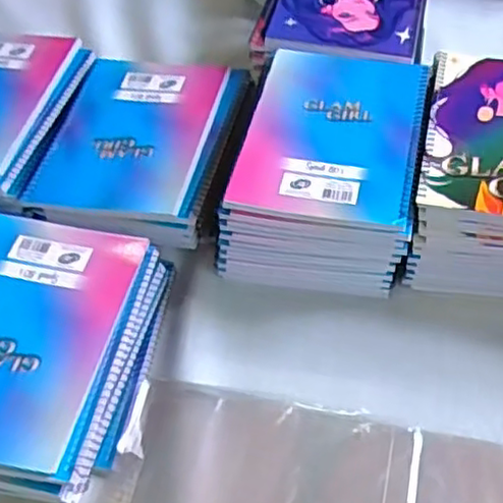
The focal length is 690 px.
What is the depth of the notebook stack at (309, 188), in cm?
64.7
